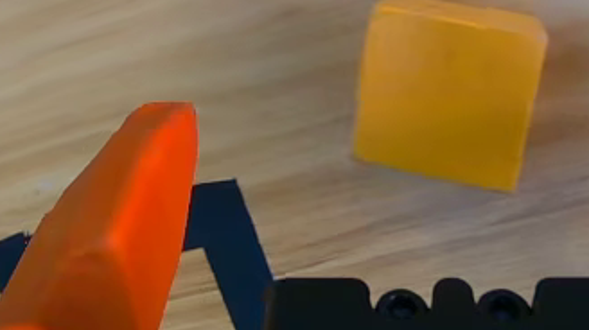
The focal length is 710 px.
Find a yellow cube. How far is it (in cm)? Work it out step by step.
Position in the image: (449, 70)
Opposite edges: (361, 72), (532, 106)
Apparent size = √((532 − 361)² + (106 − 72)²) = 174 px
Physical size ≈ 4.0 cm
Distance from the camera = focal length × physical size / apparent size = 710 × 4.0 / 174 = 16.3 cm
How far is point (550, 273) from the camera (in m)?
0.209
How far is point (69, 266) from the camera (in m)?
0.093
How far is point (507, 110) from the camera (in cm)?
16.0
